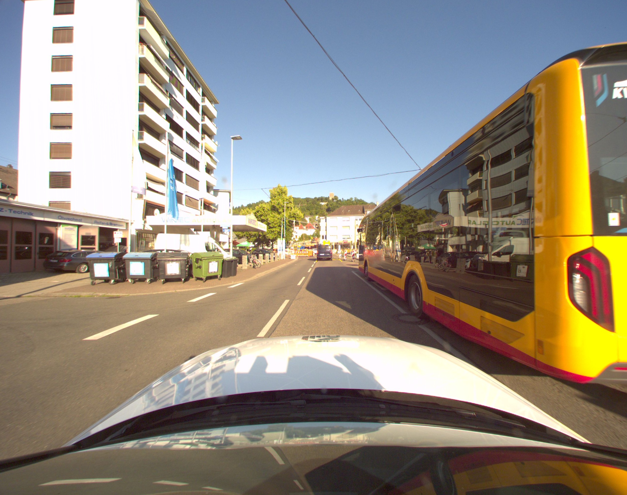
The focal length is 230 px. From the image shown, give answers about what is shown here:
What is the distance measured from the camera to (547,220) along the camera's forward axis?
6.86 ft

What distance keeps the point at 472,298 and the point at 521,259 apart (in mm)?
1004

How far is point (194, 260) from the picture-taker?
11586 millimetres

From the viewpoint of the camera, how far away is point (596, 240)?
6.38 ft

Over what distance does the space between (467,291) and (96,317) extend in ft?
24.6

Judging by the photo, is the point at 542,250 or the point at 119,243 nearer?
the point at 542,250

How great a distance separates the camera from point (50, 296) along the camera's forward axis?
28.9ft

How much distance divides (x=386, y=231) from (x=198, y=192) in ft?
34.4

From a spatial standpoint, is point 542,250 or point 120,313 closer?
point 542,250

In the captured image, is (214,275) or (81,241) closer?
(214,275)

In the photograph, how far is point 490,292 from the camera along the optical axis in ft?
8.93

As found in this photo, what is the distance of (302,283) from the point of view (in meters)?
10.2

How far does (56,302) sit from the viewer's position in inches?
292

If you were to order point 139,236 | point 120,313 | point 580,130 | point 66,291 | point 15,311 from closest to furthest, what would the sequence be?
point 580,130, point 120,313, point 15,311, point 66,291, point 139,236

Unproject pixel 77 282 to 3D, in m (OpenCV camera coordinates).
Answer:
(-11.56, 1.73, 11.29)

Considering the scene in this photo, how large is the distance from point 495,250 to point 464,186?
44.4 inches

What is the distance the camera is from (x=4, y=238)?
1633cm

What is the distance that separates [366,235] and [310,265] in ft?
35.2

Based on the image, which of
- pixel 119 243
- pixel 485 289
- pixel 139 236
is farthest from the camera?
pixel 139 236

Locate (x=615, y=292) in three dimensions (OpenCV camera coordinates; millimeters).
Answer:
(2447, 374, 1927)

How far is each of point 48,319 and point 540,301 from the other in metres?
8.74

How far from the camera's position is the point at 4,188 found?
4027 cm

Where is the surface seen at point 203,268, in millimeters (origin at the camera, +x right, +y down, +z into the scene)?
(-5440, 1031, 11165)
